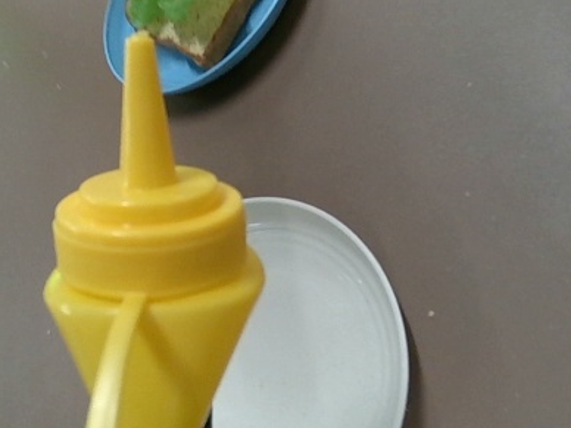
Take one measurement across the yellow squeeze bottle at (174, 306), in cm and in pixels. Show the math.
Real size ≈ 3.8 cm
Endpoints: (44, 289), (247, 316)
Apparent size = √((247 − 44)² + (316 − 289)²) = 205 px
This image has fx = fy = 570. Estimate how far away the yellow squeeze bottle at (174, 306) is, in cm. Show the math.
Depth = focal length × real size ÷ apparent size = 570 × 3.8 ÷ 205 = 10.6 cm
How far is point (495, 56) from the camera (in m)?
0.32
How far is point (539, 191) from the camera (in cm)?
28.2
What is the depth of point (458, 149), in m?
0.31
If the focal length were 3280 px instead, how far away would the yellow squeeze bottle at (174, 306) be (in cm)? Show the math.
Depth = focal length × real size ÷ apparent size = 3280 × 3.8 ÷ 205 = 60.8 cm
